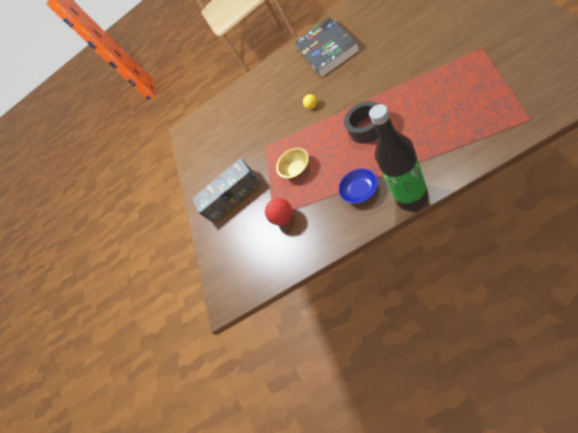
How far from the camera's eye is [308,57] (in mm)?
1246

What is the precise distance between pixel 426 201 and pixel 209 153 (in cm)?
77.0

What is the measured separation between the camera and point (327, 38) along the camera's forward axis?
124.6 cm

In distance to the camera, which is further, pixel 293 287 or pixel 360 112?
pixel 360 112

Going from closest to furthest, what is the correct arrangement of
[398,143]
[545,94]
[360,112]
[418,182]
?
1. [398,143]
2. [418,182]
3. [545,94]
4. [360,112]

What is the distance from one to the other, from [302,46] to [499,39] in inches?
24.18

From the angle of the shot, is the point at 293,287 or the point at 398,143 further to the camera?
the point at 293,287

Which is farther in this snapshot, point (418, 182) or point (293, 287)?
point (293, 287)

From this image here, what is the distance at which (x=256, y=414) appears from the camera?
1524 mm

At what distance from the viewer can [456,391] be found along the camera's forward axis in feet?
4.10

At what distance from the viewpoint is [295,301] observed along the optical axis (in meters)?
1.68

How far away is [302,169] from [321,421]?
974 millimetres

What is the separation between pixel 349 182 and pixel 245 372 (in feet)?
3.55

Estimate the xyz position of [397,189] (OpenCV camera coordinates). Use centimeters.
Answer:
(23.1, -5.6, 78.5)

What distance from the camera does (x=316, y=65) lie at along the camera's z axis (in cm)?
120.7

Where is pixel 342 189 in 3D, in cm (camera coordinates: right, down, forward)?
(13.8, -6.9, 95.3)

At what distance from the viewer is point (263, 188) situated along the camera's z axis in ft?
3.63

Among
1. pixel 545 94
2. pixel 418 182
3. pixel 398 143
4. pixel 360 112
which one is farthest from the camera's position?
pixel 360 112

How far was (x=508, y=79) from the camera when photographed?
0.90 metres

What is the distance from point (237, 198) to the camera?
1119mm

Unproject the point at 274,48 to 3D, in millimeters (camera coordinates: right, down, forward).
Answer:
(-108, -1224, 2694)

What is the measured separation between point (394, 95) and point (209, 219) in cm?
64.6

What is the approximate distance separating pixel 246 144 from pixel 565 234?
3.825 ft
